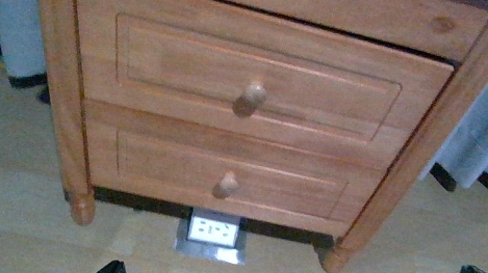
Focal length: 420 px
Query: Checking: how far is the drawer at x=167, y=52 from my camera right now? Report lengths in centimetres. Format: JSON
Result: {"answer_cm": 41.1}
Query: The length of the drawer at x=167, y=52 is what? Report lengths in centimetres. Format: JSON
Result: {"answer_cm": 36.1}
